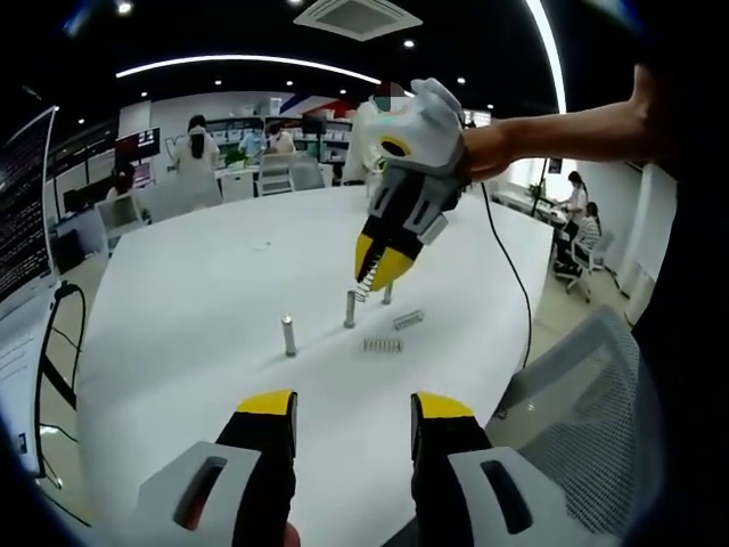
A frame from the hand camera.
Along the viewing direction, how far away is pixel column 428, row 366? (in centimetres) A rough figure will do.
29cm
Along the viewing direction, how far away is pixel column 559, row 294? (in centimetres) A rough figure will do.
212cm
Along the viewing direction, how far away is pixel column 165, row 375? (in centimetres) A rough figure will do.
22cm
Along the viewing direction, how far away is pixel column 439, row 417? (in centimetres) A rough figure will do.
8cm
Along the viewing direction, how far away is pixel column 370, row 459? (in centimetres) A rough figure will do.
18cm
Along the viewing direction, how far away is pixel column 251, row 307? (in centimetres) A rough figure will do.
36cm
